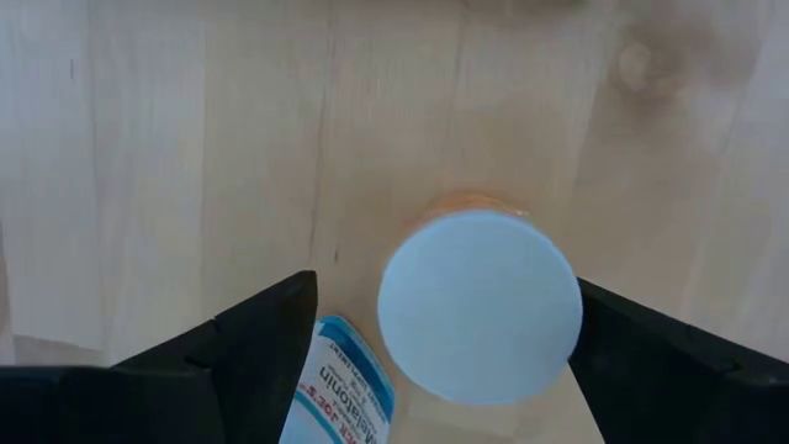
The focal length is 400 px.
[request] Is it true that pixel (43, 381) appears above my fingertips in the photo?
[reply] No.
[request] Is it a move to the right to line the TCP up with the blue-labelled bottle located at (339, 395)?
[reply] No.
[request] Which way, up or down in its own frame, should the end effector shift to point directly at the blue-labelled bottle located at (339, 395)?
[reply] down
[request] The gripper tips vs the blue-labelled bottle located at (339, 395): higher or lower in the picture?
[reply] Higher.
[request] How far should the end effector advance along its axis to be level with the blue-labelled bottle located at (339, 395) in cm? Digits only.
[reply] 0.7
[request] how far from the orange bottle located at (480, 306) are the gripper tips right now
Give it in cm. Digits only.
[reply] 2.4
